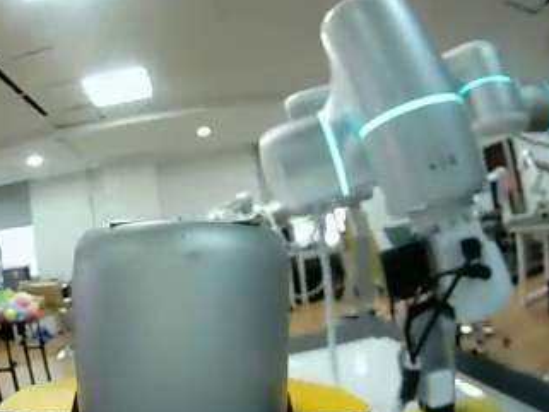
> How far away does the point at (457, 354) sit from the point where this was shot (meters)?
~0.53 m.
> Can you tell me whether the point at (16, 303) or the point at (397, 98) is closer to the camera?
The point at (397, 98).
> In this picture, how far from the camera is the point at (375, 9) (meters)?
~0.27 m.
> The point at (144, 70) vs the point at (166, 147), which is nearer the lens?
The point at (144, 70).
